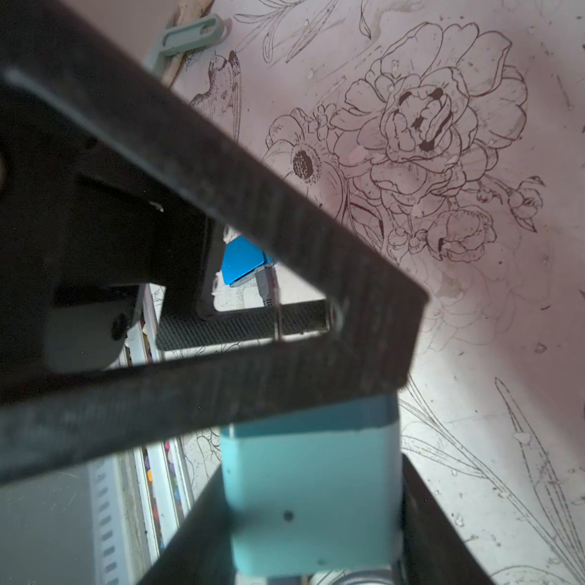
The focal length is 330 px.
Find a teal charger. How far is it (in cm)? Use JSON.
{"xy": [311, 466], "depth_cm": 6.9}
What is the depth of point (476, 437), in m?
0.152
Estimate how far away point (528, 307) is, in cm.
14.9
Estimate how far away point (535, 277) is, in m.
0.149
